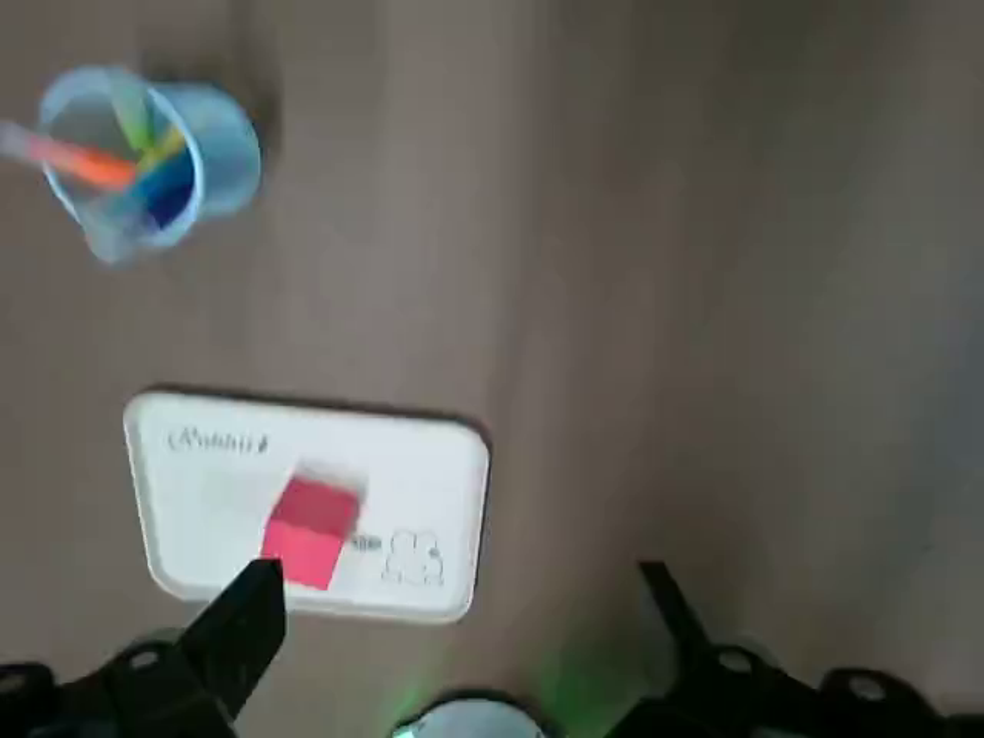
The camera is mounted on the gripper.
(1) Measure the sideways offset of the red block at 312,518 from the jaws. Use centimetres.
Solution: 14 left
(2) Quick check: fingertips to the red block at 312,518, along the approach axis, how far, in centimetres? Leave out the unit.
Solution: 31
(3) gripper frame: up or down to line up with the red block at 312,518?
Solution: down
